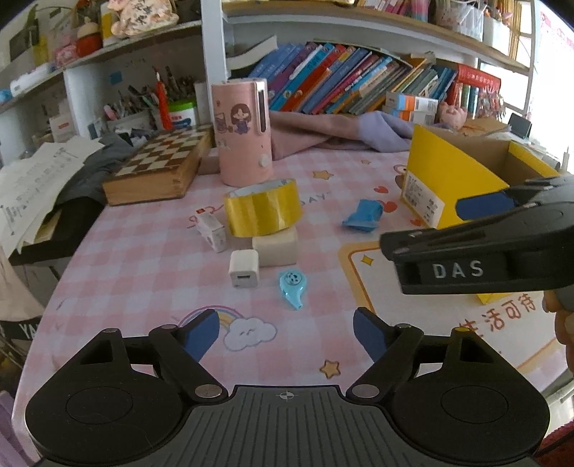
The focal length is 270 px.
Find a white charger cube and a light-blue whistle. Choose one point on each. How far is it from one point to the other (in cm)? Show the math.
White charger cube: at (245, 268), depth ≈ 23.7 cm
Light-blue whistle: at (292, 287), depth ≈ 23.7 cm
Difference across the image ≈ 4.6 cm
Depth difference = 23.7 − 23.7 = 0.0 cm
Total distance = √(difference across the image² + depth difference²) = √(4.6² + 0.0²) = 4.6 cm
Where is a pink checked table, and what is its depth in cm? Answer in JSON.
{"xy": [144, 251], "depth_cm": 29.2}
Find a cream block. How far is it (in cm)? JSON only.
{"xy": [276, 246], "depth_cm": 25.9}
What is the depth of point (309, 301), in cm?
23.7
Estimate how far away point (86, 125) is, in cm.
52.8
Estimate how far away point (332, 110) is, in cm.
60.3
